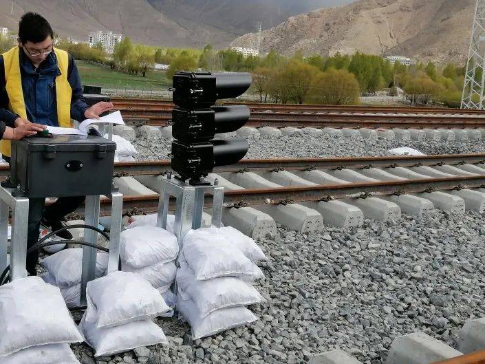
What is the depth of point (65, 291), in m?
4.254
